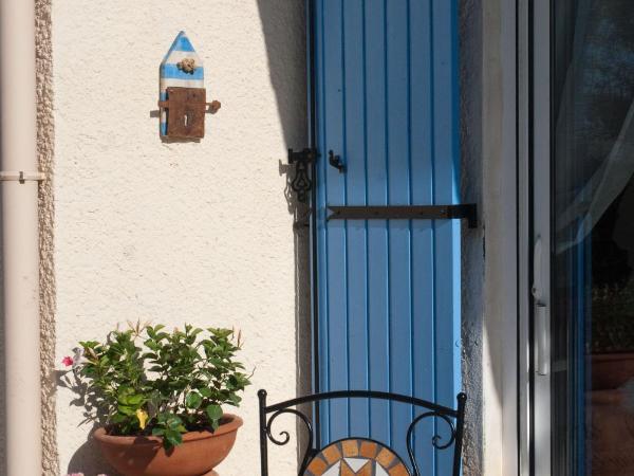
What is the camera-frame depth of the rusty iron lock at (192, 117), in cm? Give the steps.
Edges: (158, 105), (221, 105)
Physical size across the view ≈ 22.5 cm
Size in pixels = 221 - 158 = 63 px
Focal length ≈ 980 px
Depth = focal length · physical size / size in pixels = 980 · 22.5 / 63 = 350.0 cm
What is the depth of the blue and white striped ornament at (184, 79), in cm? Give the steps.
Edges: (182, 31), (161, 136)
Physical size across the view ≈ 38.5 cm
Size in pixels = √((182 - 161)² + (136 - 31)²) = 107 px
Depth = focal length · physical size / size in pixels = 980 · 38.5 / 107 = 352.6 cm
